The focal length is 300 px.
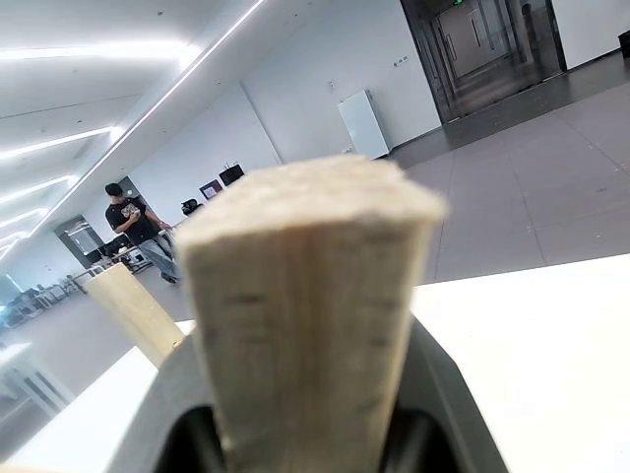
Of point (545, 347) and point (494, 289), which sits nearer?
point (545, 347)

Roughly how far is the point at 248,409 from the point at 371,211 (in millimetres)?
42

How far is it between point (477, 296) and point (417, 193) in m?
0.358

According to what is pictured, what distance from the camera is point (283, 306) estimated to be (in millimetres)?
48

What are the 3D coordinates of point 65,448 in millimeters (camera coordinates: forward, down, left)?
(493, 327, 416)

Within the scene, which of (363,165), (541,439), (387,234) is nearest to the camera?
(387,234)

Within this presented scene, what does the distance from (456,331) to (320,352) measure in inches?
12.69

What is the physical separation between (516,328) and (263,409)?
1.041 feet

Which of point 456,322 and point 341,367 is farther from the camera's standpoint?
point 456,322

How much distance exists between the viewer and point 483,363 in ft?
0.909

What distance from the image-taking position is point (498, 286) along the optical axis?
1.155 ft

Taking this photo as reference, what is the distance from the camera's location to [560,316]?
10.99 inches

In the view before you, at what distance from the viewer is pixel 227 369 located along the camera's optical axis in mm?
52

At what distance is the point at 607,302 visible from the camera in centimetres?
26.8

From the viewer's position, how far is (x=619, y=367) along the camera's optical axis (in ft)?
0.717

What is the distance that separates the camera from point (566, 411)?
0.212m

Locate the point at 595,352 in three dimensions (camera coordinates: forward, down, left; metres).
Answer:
(0.237, 0.079, -0.226)

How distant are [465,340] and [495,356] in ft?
0.114

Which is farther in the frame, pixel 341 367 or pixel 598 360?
pixel 598 360

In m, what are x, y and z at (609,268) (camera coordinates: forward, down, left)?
(0.296, 0.015, -0.297)

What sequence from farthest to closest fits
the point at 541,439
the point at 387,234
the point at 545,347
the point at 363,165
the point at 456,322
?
1. the point at 456,322
2. the point at 545,347
3. the point at 541,439
4. the point at 363,165
5. the point at 387,234

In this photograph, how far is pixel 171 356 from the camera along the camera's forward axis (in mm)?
70

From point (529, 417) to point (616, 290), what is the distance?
15.8 centimetres
